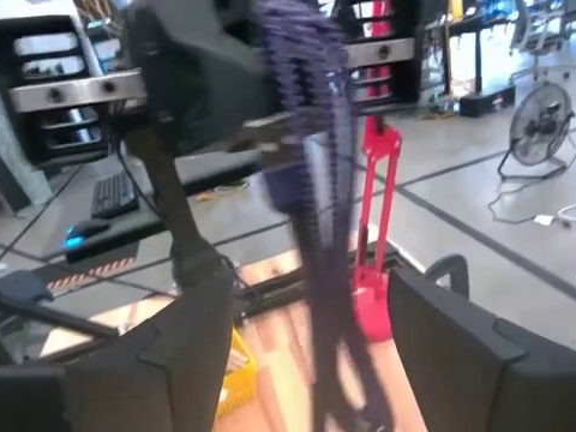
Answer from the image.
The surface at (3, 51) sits 0.14 meters from the camera.
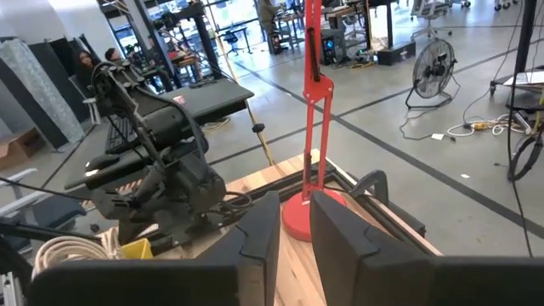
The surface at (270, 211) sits 0.08 meters from the camera.
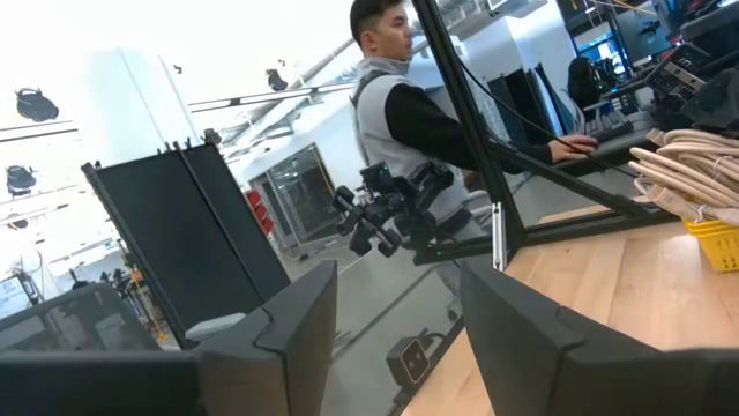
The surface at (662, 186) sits 0.45 meters from the camera.
